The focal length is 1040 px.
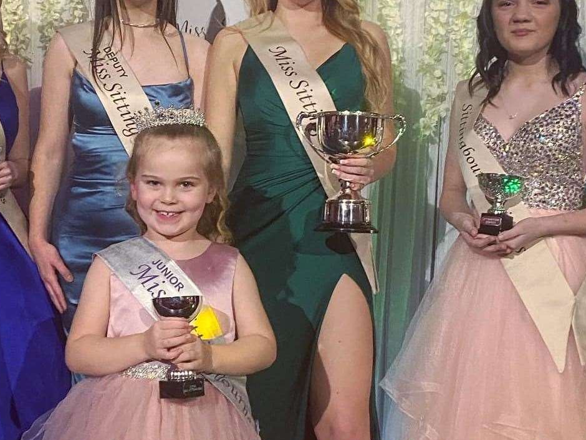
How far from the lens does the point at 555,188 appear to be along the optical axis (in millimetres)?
2477

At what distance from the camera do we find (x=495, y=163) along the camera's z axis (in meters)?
2.52

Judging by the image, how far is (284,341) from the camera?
2.42 metres

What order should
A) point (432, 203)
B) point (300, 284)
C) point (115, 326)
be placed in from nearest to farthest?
point (115, 326) → point (300, 284) → point (432, 203)

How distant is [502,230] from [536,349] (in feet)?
0.91

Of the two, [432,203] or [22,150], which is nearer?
[22,150]

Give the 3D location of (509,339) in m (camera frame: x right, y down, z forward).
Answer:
(0.49, 0.27, 2.37)

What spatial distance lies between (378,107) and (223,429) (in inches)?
36.8

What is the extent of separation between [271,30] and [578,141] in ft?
2.57

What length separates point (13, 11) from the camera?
3.18m

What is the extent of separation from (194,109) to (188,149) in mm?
427

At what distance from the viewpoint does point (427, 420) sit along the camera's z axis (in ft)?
7.80

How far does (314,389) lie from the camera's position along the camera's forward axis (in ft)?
8.10

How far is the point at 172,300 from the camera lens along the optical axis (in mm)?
1828

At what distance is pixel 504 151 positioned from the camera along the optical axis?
8.25ft

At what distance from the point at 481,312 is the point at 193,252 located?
72 cm

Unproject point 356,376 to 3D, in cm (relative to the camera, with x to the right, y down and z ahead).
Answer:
(15, 36, 243)

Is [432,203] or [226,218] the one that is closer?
[226,218]

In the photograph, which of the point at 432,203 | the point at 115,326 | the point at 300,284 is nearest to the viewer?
the point at 115,326

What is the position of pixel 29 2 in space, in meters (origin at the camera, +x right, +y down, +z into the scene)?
(-0.82, -0.68, 3.20)

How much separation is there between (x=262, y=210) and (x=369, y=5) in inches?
40.8

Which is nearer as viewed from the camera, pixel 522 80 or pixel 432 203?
pixel 522 80

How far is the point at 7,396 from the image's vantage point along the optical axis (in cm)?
239
